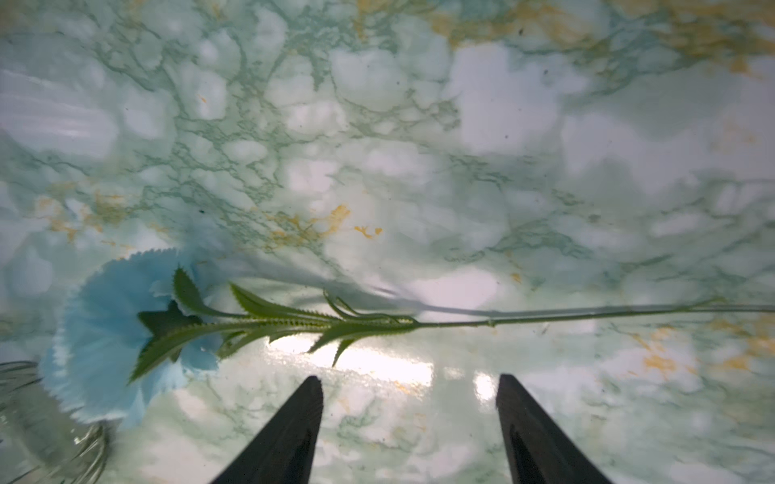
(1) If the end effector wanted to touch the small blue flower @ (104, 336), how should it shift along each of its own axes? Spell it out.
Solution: thirteen centimetres left, zero centimetres up, two centimetres forward
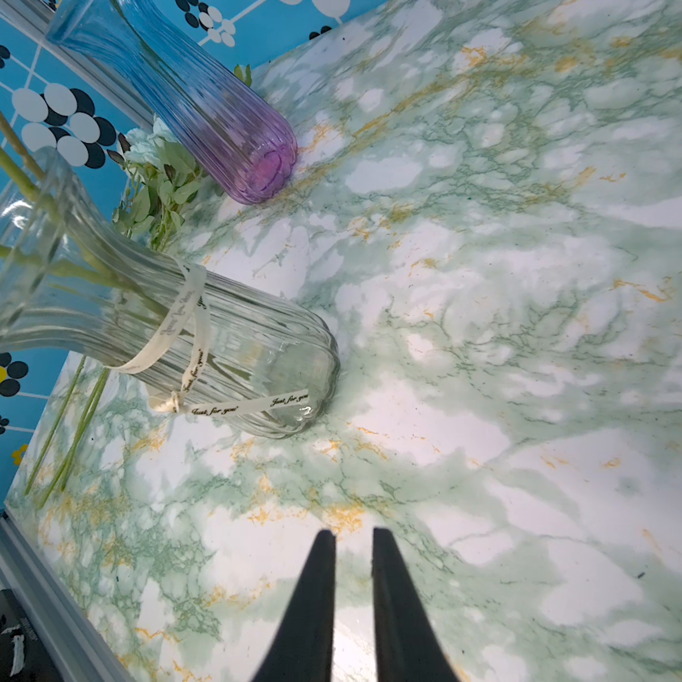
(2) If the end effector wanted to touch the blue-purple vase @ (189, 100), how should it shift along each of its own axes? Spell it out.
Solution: fifteen centimetres left, eleven centimetres up, thirty-six centimetres forward
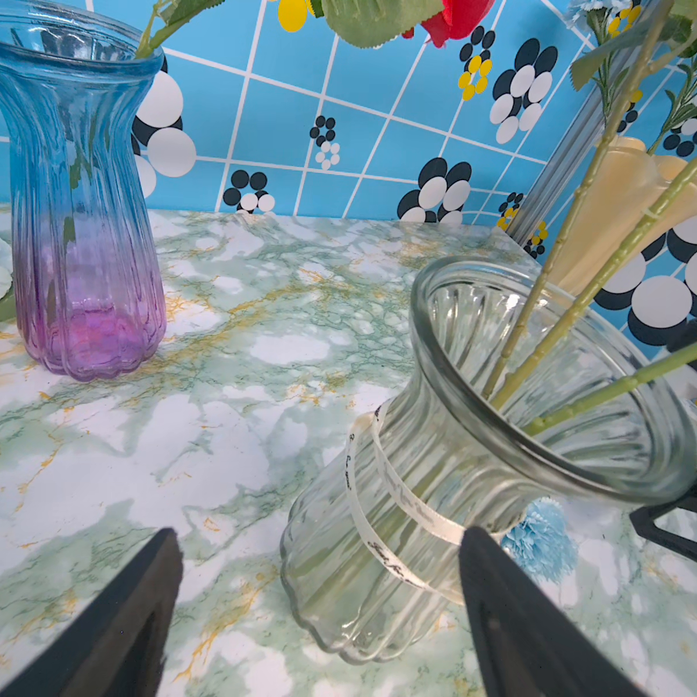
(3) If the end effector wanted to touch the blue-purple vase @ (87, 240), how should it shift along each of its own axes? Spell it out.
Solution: fifteen centimetres left, two centimetres up, nineteen centimetres forward
